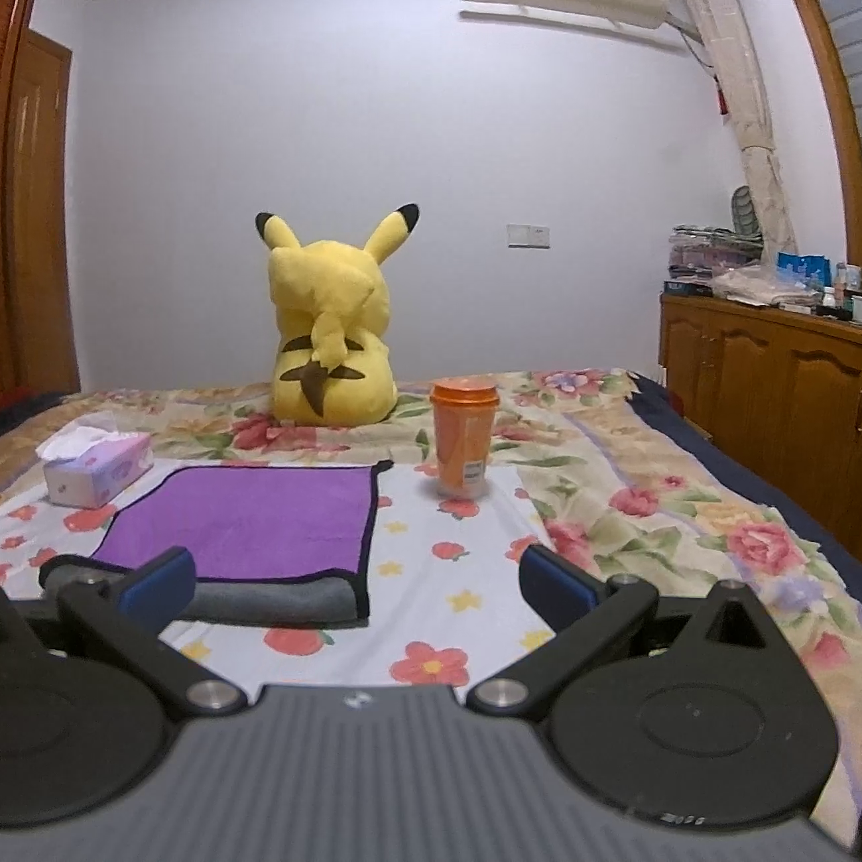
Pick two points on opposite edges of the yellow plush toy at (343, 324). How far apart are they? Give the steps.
Actual size ≈ 34.9 cm
Opposite edges: (339, 242), (350, 426)
Size in pixels = sqrt((350 - 339)^2 + (426 - 242)^2) = 184 px
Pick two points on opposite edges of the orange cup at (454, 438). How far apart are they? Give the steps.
Actual size ≈ 6.4 cm
Opposite edges: (435, 440), (490, 435)
Size in pixels = sqrt((490 - 435)^2 + (440 - 435)^2) = 55 px
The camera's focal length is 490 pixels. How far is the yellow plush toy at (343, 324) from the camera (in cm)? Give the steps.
Depth = focal length * actual size / size in pixels = 490 * 34.9 / 184 = 92.9 cm
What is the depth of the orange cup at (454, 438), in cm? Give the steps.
Depth = focal length * actual size / size in pixels = 490 * 6.4 / 55 = 57.0 cm
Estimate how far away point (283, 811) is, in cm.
3.7
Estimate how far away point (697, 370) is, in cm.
146.9
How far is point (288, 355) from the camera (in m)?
0.908
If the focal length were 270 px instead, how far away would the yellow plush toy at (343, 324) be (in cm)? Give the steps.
Depth = focal length * actual size / size in pixels = 270 * 34.9 / 184 = 51.2 cm
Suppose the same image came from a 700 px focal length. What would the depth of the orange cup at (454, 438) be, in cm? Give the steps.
Depth = focal length * actual size / size in pixels = 700 * 6.4 / 55 = 81.5 cm
